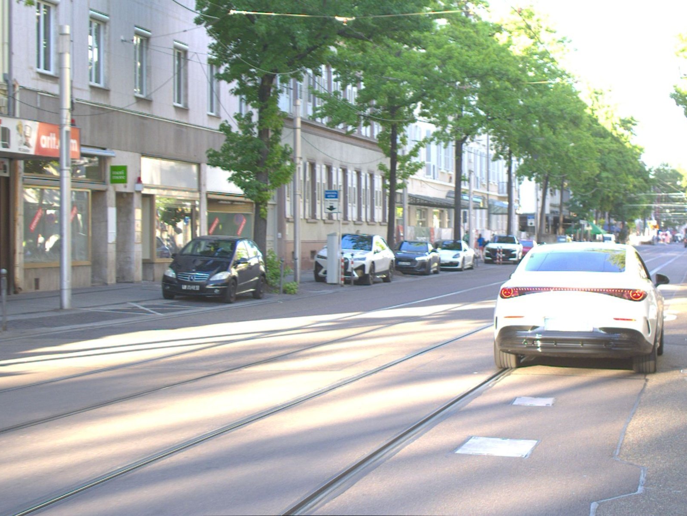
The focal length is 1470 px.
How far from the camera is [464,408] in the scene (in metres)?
13.3

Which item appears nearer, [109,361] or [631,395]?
[631,395]

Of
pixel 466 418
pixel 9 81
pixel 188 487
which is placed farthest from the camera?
pixel 9 81

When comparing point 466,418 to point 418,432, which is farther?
point 466,418

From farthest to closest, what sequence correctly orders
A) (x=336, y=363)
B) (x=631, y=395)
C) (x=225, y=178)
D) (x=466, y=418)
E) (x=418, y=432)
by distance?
(x=225, y=178)
(x=336, y=363)
(x=631, y=395)
(x=466, y=418)
(x=418, y=432)

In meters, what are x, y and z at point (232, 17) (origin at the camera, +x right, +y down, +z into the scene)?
(-3.02, -6.46, 39.77)

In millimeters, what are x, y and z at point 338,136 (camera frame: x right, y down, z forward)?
(-193, -5324, 64740)

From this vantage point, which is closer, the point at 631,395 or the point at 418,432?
the point at 418,432

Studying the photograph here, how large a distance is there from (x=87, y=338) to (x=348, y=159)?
145 ft

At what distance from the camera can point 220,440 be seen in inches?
434

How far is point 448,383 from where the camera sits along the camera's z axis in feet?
50.4

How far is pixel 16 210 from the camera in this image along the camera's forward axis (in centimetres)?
3487

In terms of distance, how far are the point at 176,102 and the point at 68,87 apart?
7.93m

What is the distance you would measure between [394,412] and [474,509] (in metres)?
4.36

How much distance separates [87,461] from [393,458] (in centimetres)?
212

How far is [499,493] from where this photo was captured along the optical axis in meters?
8.78

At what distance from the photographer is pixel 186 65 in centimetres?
4622

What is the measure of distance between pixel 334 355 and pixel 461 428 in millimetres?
7568

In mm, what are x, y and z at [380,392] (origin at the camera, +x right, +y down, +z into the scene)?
(361, 1314, 14528)

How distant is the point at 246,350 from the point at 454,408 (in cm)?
717

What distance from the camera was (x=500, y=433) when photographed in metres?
11.6

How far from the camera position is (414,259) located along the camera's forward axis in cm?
6031

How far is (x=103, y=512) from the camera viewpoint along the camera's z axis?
807 cm
